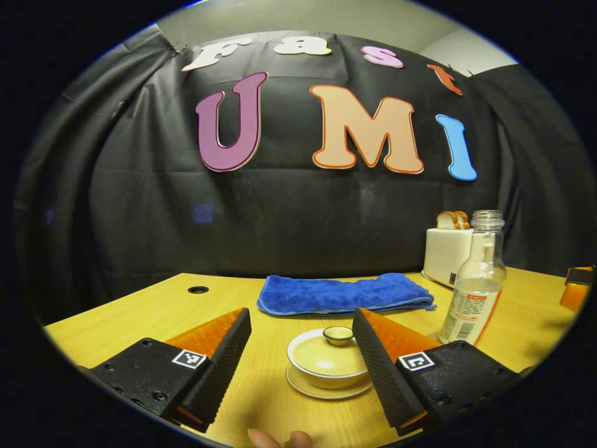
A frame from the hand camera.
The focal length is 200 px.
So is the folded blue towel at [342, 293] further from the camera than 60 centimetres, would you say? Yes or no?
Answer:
No.
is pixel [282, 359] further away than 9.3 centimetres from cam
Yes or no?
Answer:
Yes.
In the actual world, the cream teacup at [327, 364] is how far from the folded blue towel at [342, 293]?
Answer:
23.4 centimetres.
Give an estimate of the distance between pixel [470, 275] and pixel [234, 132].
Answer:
58.4 centimetres.
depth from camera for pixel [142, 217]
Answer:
49.1 centimetres.
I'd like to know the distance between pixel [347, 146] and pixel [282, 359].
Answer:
52.4 centimetres.
